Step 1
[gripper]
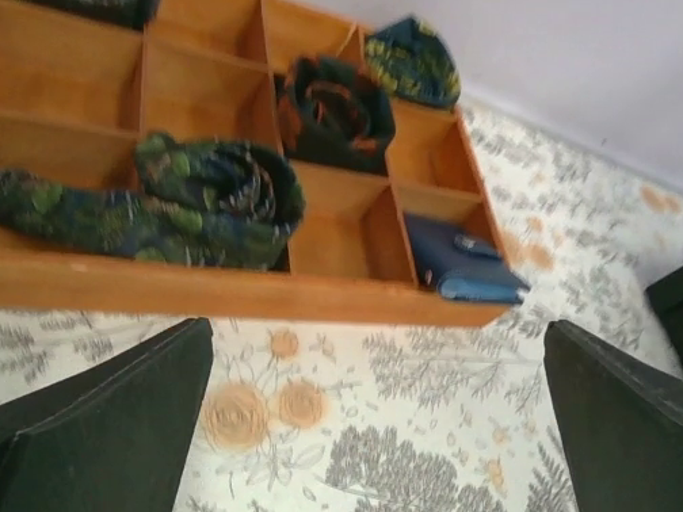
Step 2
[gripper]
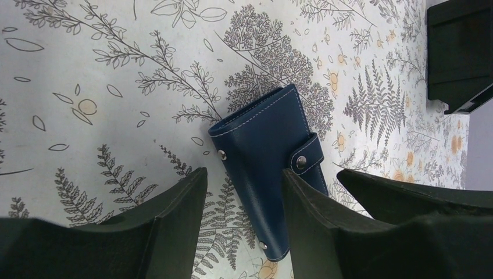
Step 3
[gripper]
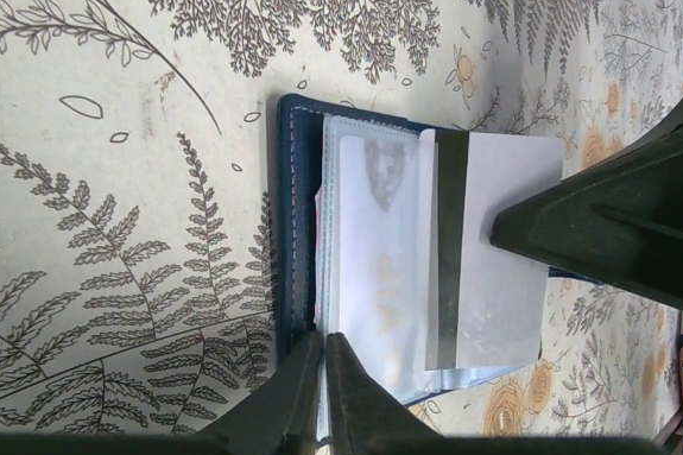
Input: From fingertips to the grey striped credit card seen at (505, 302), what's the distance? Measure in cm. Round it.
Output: about 8 cm
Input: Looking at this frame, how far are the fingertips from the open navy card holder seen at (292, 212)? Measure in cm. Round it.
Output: about 4 cm
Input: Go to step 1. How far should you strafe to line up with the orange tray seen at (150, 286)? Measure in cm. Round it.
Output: left 12 cm
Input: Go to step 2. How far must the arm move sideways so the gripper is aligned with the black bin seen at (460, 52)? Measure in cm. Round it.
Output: right 31 cm
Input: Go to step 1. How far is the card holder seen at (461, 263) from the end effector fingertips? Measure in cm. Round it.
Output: about 24 cm
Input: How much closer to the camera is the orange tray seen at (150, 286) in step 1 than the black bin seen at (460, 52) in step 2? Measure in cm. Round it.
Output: 6 cm
